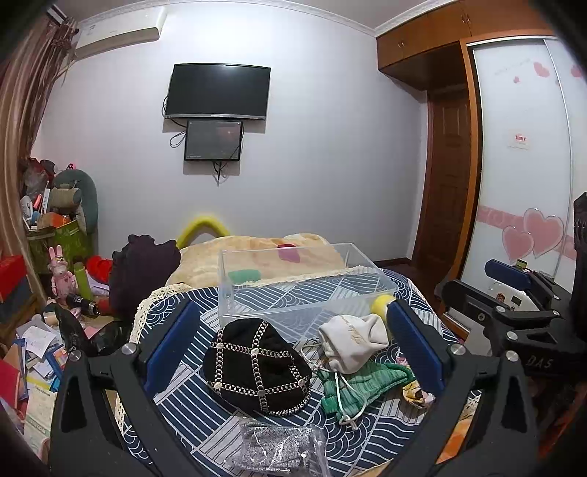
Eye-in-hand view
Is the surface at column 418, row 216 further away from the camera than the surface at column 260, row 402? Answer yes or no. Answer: Yes.
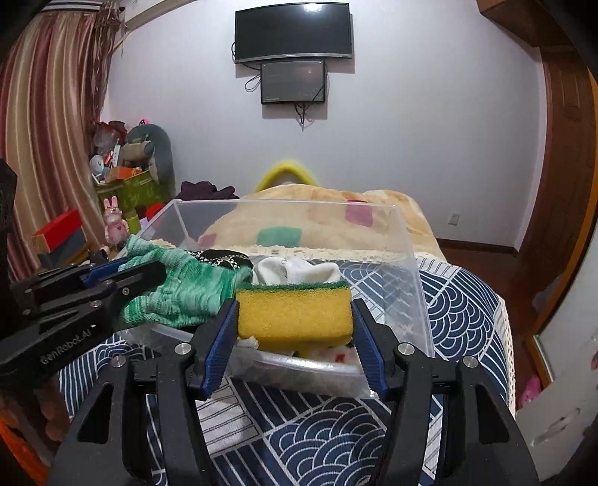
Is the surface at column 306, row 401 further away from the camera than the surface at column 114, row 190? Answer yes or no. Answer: No.
